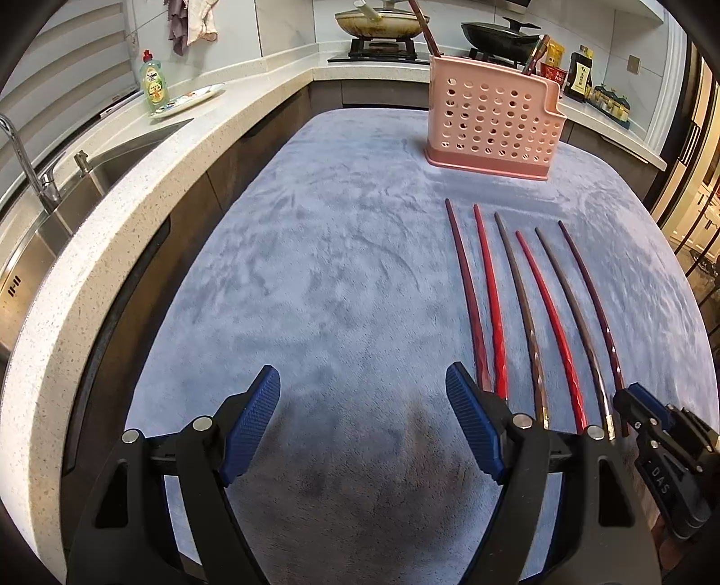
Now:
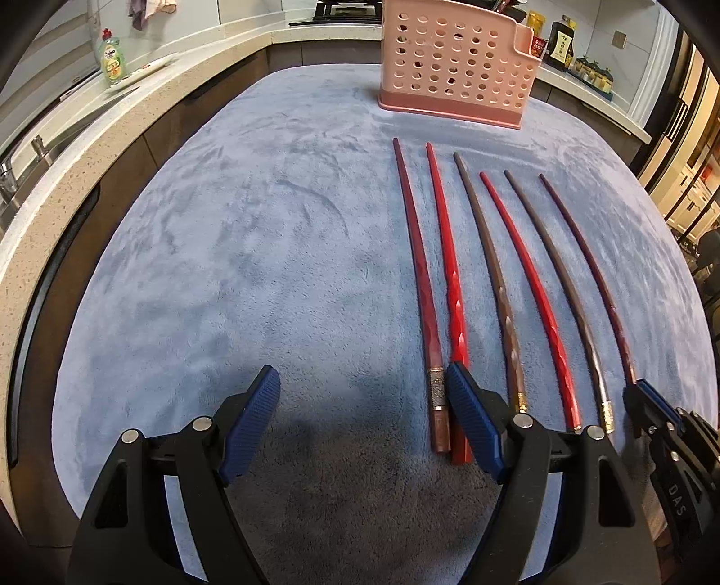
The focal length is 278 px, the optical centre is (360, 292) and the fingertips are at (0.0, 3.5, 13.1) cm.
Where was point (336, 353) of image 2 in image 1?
[416, 380]
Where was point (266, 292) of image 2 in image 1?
[359, 334]
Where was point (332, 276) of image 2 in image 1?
[410, 323]
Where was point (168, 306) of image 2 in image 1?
[269, 341]
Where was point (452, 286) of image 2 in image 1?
[496, 330]
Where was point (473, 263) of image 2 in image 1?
[511, 312]
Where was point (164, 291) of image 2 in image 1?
[263, 328]
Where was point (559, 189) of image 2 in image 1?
[579, 241]
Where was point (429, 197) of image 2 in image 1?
[477, 256]
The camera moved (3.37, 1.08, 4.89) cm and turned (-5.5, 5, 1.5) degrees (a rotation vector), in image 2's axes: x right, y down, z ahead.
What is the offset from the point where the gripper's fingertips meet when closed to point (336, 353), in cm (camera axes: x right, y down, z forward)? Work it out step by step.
Match in image 1: (416, 380)
Lens distortion: too large to triangulate
Estimated depth ~ 12.8 cm
Right of the camera = (x - centre x) * depth / focal length = (336 - 360) * 12.8 / 278 = -1.1 cm
Down from the camera = (y - centre y) * depth / focal length = (353 - 292) * 12.8 / 278 = 2.8 cm
Offset = (right, down, depth) - fingertips = (-1.1, 2.8, 12.8) - (0.0, 3.5, 13.1) = (-1.1, -0.7, -0.3) cm
Is that point where the fingertips would close? yes
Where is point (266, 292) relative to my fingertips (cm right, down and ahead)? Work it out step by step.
Match in image 1: (359, 334)
Lens distortion: small
Without the rotation = (359, 334) rotated by (5.5, -5, -1.5) degrees = (336, 307)
Shift in x = 336 - 266 = 70 px
Pixels from centre = 336 - 360 = -24 px
Depth = (focal length * move right - pixels from centre * move ahead) / shift = (278 * 3.37 - (-24) * 4.89) / 70 = (936.86 - (-117.36)) / 70 = 1054.22 / 70 = 15.1 cm
Right of the camera ~ -5.3 cm
Down from the camera ~ 0.0 cm
Offset = (right, down, depth) - fingertips = (-5.3, 0.0, 15.1) - (0.0, 3.5, 13.1) = (-5.3, -3.5, 2.0) cm
Is that point where the fingertips would close? no
